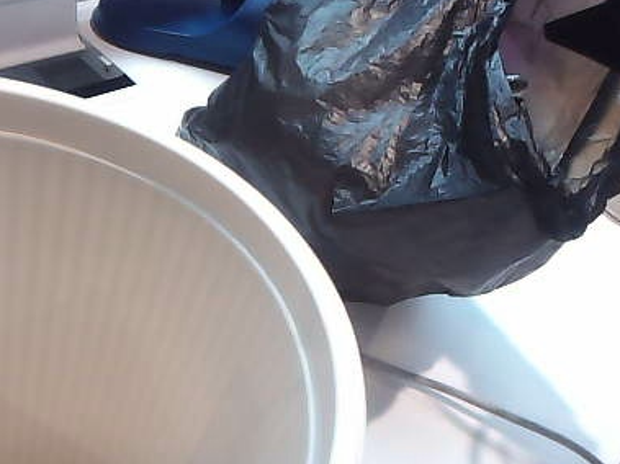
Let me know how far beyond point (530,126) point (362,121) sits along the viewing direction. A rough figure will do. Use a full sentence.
Seen from the camera, point (362,121) lies further off than point (530,126) by about 63 mm.
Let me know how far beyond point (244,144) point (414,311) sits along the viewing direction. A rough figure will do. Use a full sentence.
Seen from the camera, point (414,311) lies further off than point (244,144) by about 168 mm.
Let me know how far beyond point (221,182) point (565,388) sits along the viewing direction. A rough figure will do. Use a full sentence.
Seen from the camera, point (565,388) lies further off than point (221,182) by about 346 mm.
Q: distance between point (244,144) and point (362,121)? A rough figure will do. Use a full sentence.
The straight-line distance between point (244,144) and point (362,121) is 83 mm.
